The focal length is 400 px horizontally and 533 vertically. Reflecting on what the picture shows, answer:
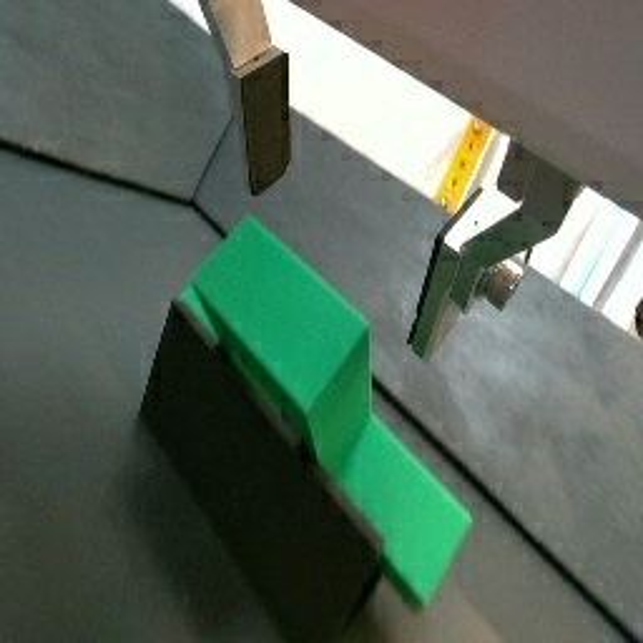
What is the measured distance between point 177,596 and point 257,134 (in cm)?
12.7

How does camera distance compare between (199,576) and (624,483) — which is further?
(624,483)

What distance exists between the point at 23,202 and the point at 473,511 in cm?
37.9

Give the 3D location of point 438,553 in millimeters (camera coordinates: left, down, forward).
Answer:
(-46, 64, 146)

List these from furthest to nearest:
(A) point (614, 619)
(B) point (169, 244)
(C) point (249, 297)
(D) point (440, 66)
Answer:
(B) point (169, 244)
(A) point (614, 619)
(C) point (249, 297)
(D) point (440, 66)

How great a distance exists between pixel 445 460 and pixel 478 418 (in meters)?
0.043

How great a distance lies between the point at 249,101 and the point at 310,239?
326 mm

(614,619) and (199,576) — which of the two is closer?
(199,576)

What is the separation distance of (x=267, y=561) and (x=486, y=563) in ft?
0.566

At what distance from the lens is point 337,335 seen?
0.125m

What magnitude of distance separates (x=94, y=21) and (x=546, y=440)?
0.542 meters

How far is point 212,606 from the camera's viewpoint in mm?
140

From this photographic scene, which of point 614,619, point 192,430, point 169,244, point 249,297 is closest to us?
point 249,297

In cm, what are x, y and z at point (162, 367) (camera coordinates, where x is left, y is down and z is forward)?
(7.1, 1.5, 18.2)

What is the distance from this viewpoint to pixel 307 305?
0.131m

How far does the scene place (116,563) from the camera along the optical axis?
134 mm

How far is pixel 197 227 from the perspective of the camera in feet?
1.519

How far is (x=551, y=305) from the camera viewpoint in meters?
0.399

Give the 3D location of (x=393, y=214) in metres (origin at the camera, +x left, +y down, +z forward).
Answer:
(-0.094, -0.098, 0.470)

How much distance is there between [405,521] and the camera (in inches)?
5.97

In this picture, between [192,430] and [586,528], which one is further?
[586,528]

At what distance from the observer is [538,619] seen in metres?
0.238

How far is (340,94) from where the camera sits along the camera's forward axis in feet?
2.092
